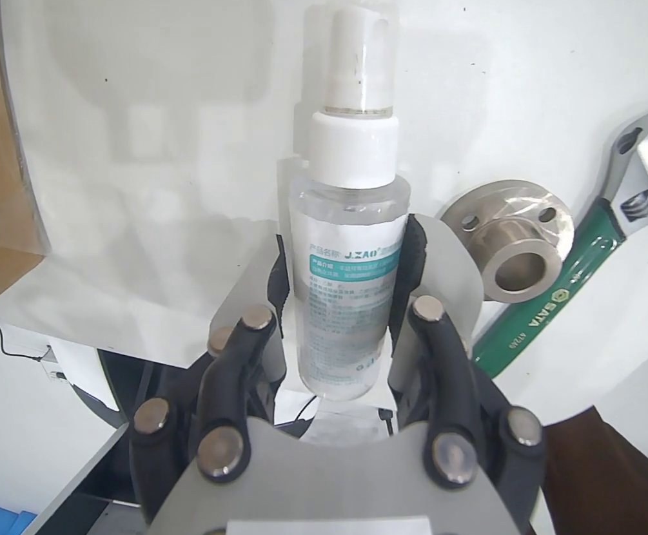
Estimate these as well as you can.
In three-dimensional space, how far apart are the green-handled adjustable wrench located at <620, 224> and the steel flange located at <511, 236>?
roughly 5.2 cm

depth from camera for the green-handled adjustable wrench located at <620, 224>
roughly 11.0 cm

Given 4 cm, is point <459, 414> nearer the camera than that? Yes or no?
no

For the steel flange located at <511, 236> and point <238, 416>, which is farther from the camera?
the steel flange located at <511, 236>

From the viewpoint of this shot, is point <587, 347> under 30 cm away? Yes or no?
yes

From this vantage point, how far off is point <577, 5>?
roughly 7.8 cm

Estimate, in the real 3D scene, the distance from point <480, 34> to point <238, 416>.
roughly 12.5 cm

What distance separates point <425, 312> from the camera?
roughly 8.1 cm

